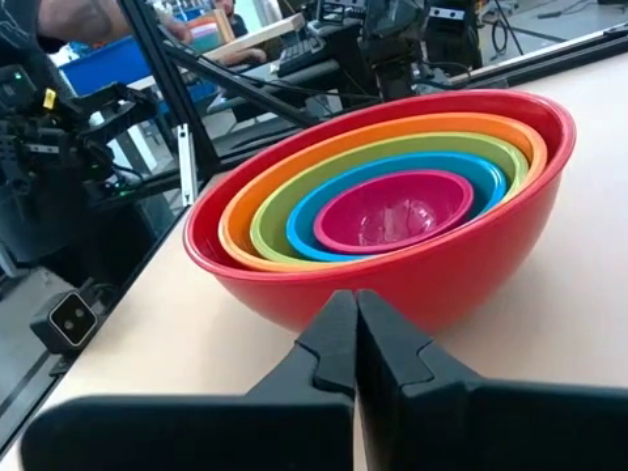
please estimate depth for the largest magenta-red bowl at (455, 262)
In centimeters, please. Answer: 18.8cm, roughly.
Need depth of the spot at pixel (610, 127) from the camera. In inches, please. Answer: About 16.1in from the camera.
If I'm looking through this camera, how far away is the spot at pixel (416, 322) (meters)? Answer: Approximately 0.208m.
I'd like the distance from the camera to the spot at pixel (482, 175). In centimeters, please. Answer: Looks like 28.0cm.
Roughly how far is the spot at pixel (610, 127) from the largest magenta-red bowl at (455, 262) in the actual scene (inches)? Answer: Somewhere around 13.0in.
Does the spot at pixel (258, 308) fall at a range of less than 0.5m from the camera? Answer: Yes
